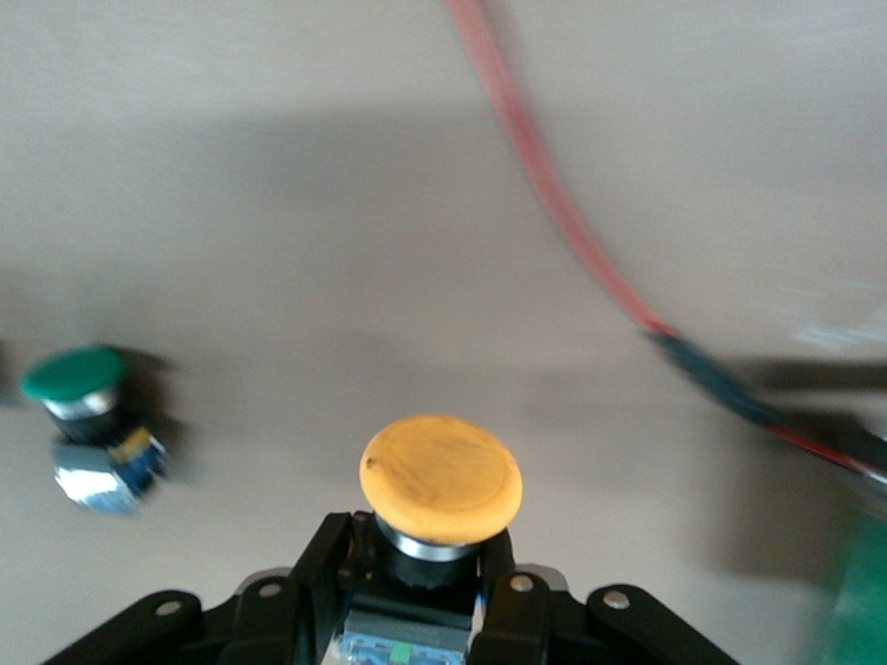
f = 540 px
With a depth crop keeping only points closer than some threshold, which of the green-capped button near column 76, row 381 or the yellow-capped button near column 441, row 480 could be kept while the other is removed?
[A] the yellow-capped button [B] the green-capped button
[A]
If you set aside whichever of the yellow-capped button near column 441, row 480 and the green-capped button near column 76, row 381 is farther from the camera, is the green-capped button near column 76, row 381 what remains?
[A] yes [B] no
[B]
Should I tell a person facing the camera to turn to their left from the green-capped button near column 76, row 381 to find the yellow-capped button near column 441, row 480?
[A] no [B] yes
[B]
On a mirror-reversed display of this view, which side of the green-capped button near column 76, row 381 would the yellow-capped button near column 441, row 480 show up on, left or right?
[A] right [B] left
[B]
